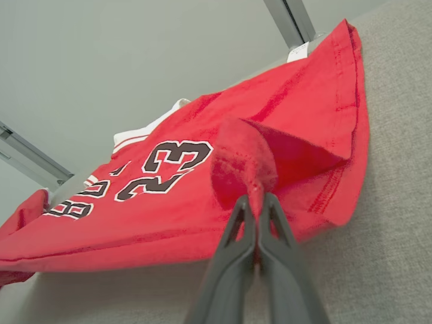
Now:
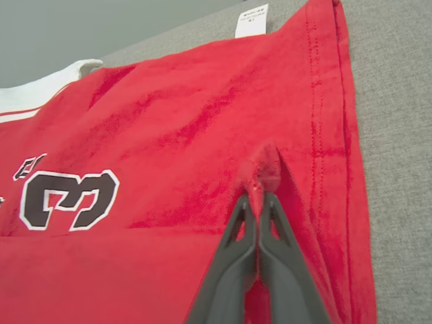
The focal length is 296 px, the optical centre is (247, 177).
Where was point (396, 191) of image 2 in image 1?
[403, 139]
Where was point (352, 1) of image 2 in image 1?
[368, 35]
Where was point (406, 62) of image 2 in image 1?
[408, 64]
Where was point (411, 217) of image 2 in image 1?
[414, 152]
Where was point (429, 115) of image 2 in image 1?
[425, 91]
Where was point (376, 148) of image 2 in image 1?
[388, 118]
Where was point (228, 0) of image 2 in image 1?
[276, 60]
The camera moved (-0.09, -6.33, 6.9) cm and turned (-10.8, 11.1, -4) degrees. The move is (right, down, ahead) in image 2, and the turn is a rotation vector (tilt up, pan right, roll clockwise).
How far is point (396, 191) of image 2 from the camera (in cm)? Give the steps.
In image 1: (403, 139)
Lens distortion: small
With the camera's turn undone = (403, 139) rotated by (10.8, -11.1, 4) degrees = (344, 94)
Disparity in y = 94 − 191 = -97 px
Pixels from centre = 94 − 177 = -83 px
Depth = (focal length × move down − pixels from centre × move ahead) / disparity = (296 × (-6.33) − (-83) × 6.9) / (-97) = (-1873.68 − (-572.7)) / (-97) = -1300.98 / (-97) = 13.4 cm
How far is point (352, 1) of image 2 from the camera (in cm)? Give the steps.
In image 1: (368, 35)
Lens distortion: small
With the camera's turn undone = (368, 35) rotated by (10.8, -11.1, 4) degrees = (326, -21)
Disparity in x = 326 − 352 = -26 px
Pixels from centre = 326 − 247 = 79 px
Depth = (focal length × move right − pixels from centre × move ahead) / disparity = (296 × (-0.09) − 79 × 6.9) / (-26) = (-26.64 − 545.1) / (-26) = -571.74 / (-26) = 22.0 cm
